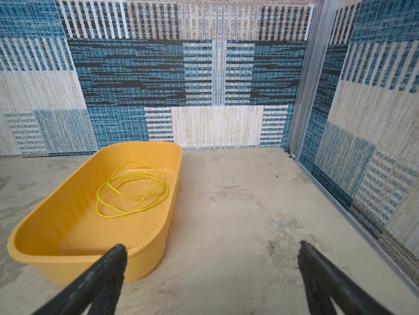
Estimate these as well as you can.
How much farther the spot at pixel 266,85 is than the spot at pixel 339,255 from the camera: 0.226 m.
From the lens, the spot at pixel 344,38 is about 0.347 m away.
From the viewpoint of this photo, the spot at pixel 104,98 is 0.451 m away.
The depth of the spot at pixel 66,85 is 0.432 m.
